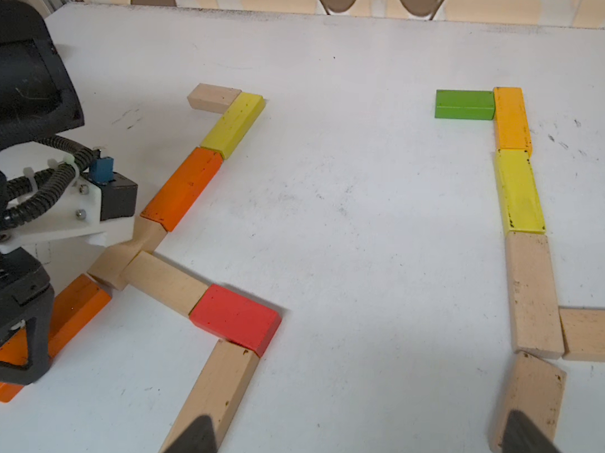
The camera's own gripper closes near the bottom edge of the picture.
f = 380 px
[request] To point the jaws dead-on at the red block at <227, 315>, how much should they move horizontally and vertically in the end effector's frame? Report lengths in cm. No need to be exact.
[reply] left: 9 centimeters and down: 9 centimeters
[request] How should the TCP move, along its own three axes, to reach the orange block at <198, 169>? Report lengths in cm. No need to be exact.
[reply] left: 15 centimeters, down: 3 centimeters and forward: 30 centimeters
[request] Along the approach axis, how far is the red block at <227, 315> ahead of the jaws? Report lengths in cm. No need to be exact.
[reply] approx. 16 centimeters
